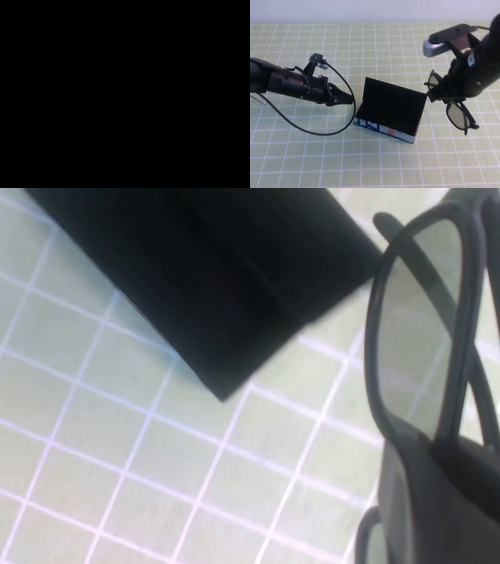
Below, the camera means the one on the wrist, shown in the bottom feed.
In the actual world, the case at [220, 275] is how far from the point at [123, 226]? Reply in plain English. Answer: Roughly 5.7 centimeters.
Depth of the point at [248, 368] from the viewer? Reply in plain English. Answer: That's 25.8 centimeters.
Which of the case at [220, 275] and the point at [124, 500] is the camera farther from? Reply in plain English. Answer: The point at [124, 500] is farther.
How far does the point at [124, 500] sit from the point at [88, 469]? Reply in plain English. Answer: Straight line: 3.0 centimeters.
